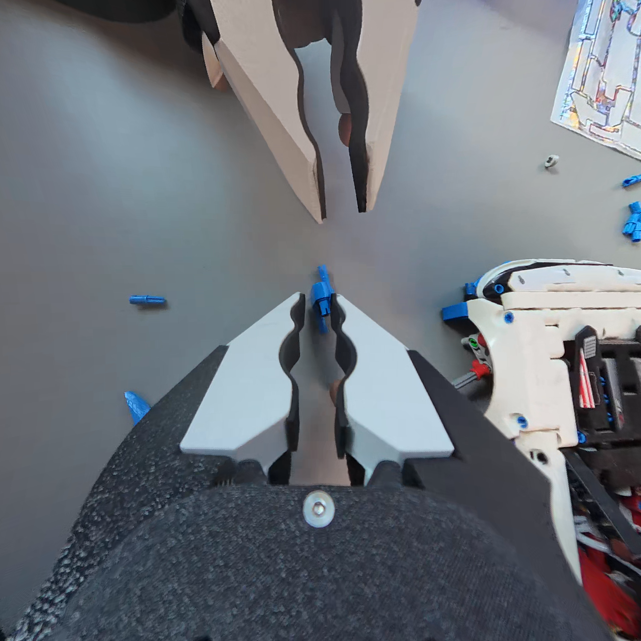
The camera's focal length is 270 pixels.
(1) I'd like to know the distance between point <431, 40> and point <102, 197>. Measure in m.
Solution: About 0.250 m.
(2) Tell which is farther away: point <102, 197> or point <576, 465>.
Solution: Point <102, 197>.
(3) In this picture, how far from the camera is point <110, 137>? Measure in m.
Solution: About 0.157 m.
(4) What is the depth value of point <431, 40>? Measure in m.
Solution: About 0.198 m.
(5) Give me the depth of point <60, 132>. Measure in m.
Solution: About 0.153 m.
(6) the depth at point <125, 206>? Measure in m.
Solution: About 0.153 m.
